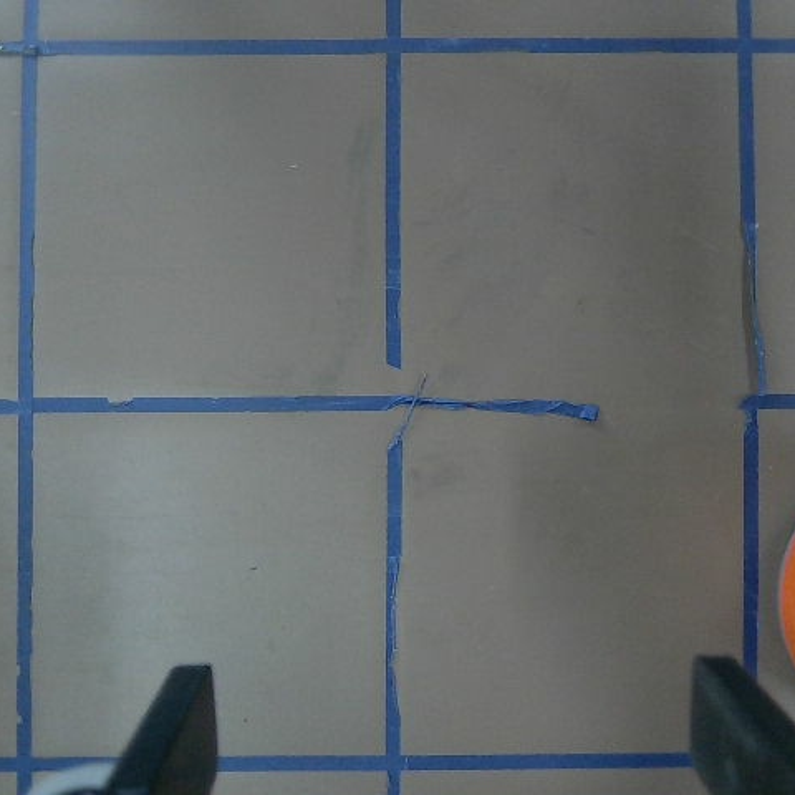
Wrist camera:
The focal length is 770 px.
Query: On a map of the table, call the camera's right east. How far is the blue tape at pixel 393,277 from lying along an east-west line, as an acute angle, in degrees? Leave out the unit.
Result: 90
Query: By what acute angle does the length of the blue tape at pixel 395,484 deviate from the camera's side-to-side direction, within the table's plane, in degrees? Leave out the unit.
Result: 90
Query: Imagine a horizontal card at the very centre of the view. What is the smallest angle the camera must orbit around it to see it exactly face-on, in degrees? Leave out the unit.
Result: 1
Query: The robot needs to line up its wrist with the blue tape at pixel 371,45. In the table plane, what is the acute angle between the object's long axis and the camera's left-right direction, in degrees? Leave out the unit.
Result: 0
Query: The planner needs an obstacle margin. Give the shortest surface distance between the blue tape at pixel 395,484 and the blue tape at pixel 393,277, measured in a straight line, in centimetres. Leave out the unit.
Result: 5
